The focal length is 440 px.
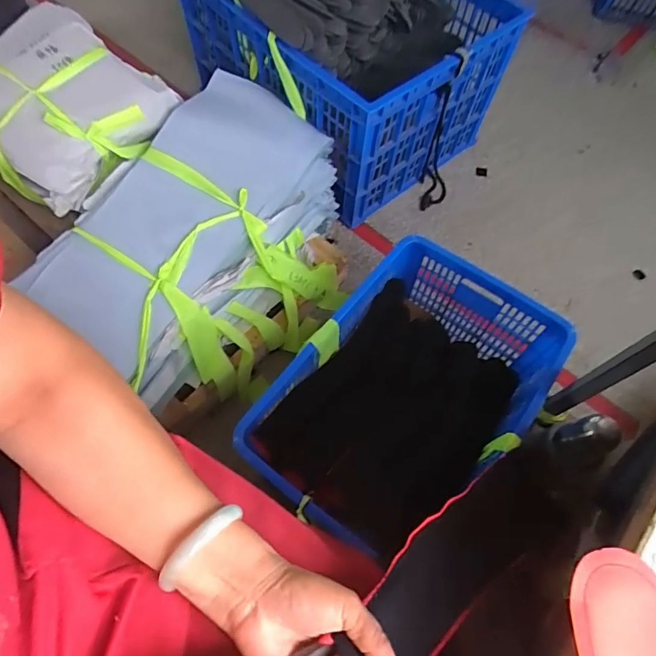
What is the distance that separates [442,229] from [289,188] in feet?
1.759

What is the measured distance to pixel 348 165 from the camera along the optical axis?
3.830ft

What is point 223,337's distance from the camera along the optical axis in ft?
3.441

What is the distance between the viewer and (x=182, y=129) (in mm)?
1133

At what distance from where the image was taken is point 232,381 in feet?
3.465

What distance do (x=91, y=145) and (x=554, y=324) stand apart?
1.099 metres

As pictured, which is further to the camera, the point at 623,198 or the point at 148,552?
the point at 623,198

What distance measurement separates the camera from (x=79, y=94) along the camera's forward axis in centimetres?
114.9

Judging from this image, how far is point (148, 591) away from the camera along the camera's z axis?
30.7cm

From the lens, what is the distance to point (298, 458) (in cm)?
77.2

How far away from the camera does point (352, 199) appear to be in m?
1.254

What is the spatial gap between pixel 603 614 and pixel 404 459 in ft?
1.473

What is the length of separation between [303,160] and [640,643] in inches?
42.21

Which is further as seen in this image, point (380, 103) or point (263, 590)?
point (380, 103)

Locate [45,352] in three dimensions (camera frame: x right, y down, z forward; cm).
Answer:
(-18.0, 1.5, 28.4)

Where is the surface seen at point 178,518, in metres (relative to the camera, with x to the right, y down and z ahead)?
(-0.105, 0.133, 0.308)

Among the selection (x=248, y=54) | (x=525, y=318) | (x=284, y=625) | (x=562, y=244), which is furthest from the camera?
(x=562, y=244)

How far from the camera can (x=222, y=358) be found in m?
1.014

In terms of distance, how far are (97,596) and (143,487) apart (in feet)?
0.240

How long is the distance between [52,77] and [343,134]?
0.677 meters

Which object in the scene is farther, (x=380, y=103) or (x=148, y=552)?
(x=380, y=103)

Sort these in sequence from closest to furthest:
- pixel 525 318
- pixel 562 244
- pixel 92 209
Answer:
pixel 525 318 < pixel 92 209 < pixel 562 244

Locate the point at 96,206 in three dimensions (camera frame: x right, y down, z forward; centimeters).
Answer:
(-53.6, -28.0, 103.7)
